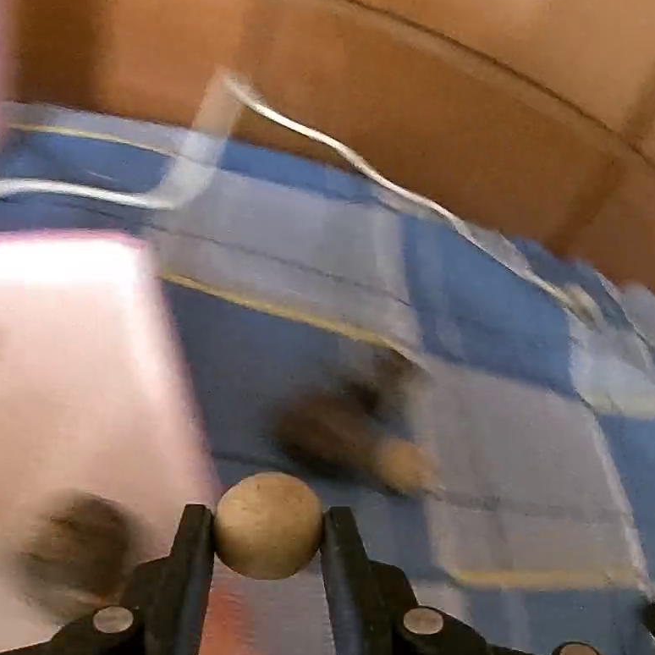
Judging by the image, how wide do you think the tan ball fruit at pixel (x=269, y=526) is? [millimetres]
I'd estimate 24 mm.

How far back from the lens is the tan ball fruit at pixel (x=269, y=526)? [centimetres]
It's about 10.7 cm away.

